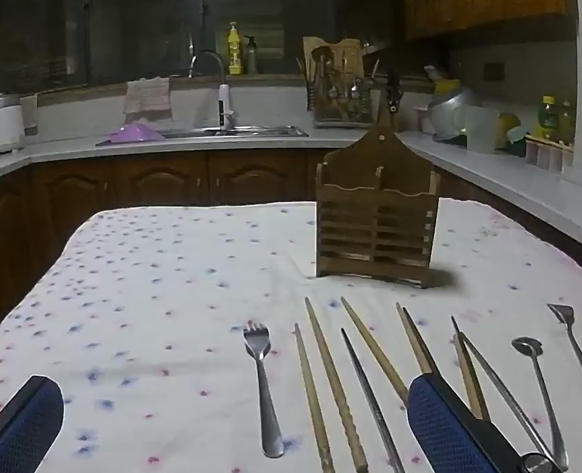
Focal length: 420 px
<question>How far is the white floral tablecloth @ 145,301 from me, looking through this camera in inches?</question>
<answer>17.4</answer>
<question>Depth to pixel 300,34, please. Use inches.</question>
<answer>77.9</answer>
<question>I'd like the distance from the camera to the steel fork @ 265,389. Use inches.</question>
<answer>12.5</answer>
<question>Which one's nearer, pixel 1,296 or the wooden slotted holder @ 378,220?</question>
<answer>wooden slotted holder @ 378,220</answer>
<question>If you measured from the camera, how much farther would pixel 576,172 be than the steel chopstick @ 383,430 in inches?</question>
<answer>26.5</answer>
